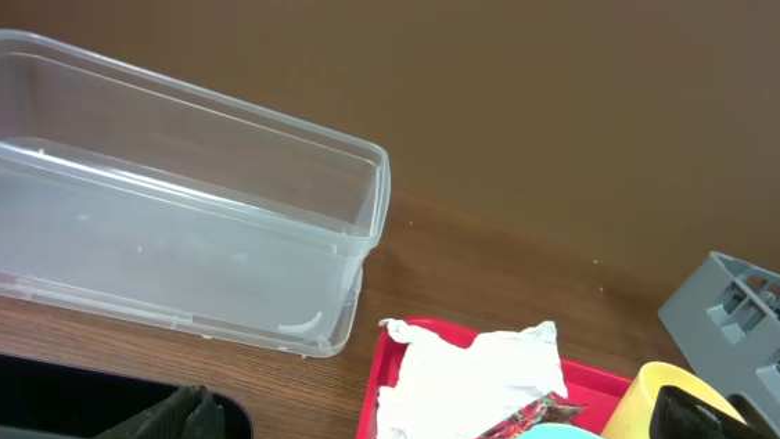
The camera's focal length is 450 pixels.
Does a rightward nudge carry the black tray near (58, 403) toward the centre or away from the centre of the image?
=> Toward the centre
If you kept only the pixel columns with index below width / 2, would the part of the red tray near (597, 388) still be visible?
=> No
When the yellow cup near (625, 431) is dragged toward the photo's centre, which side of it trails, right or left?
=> Right
